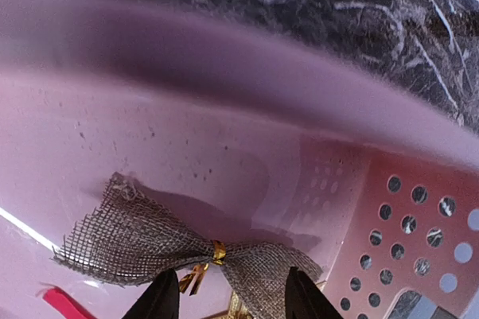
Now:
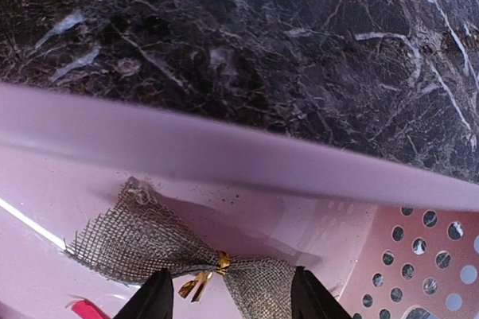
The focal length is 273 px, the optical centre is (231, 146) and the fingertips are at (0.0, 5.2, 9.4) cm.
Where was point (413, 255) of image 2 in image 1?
[402, 234]
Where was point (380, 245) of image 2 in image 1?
[367, 225]
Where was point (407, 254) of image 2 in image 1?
[396, 234]
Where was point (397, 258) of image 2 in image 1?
[385, 238]
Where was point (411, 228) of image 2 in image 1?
[399, 206]
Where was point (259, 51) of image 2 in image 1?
[231, 17]
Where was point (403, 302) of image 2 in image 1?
[393, 284]
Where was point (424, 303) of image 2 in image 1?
[416, 285]
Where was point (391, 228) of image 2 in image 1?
[378, 207]
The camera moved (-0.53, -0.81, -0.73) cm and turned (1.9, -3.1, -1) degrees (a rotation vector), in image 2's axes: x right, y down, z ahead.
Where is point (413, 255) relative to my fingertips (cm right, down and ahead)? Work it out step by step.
Match in image 1: (402, 234)
Lens distortion: too large to triangulate
Depth by eye ≈ 11.2 cm
Right of the camera ≈ 9.4 cm
Down from the camera ≈ 5.7 cm
Offset = (right, down, depth) - fingertips = (9.4, 5.7, 11.2) - (0.0, 5.2, 9.4) = (9.4, 0.5, 1.8) cm
Would closing now pinch that exact spot? no
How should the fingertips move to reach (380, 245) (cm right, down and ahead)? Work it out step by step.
Match in image 1: (367, 225)
Lens distortion: too large to triangulate
Depth by eye ≈ 13.4 cm
Right of the camera ≈ 8.6 cm
Down from the camera ≈ 5.7 cm
Offset = (right, down, depth) - fingertips = (8.6, 5.7, 13.4) - (0.0, 5.2, 9.4) = (8.6, 0.5, 4.0) cm
Would closing now pinch that exact spot? no
